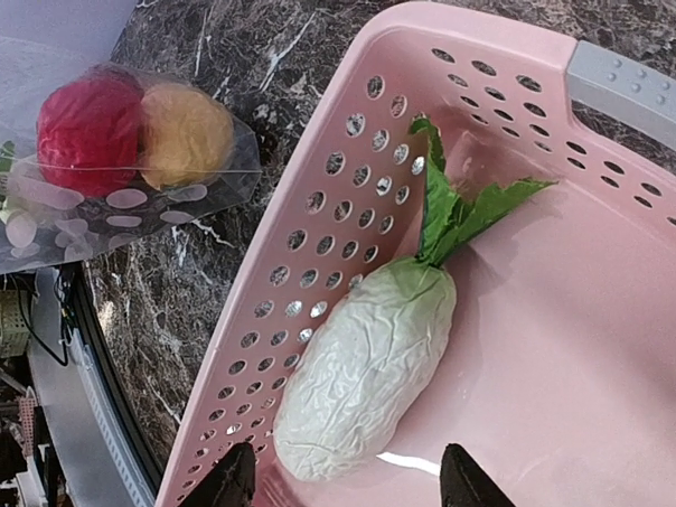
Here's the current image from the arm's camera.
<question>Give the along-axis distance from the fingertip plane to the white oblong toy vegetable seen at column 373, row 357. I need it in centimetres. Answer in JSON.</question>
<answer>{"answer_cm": 4.9}</answer>
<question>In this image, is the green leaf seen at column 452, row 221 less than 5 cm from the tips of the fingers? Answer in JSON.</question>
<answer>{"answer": false}</answer>
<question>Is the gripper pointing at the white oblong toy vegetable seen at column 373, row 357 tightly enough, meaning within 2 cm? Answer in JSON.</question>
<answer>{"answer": true}</answer>
